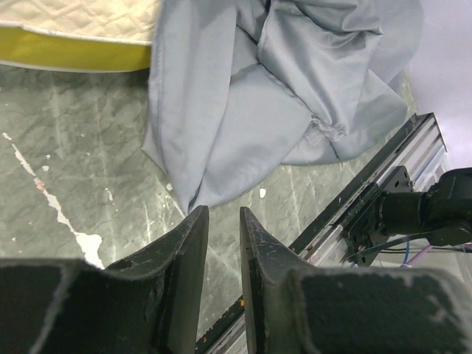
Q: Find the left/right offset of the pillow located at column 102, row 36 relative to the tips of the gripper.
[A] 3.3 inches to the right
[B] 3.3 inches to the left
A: [B] 3.3 inches to the left
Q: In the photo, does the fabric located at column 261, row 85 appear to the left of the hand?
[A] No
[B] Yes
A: [A] No
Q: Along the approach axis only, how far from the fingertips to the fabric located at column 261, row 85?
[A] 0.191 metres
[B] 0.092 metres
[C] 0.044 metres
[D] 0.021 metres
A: [A] 0.191 metres
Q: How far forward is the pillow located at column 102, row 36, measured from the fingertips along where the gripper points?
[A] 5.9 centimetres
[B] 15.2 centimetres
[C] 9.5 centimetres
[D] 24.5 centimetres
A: [C] 9.5 centimetres
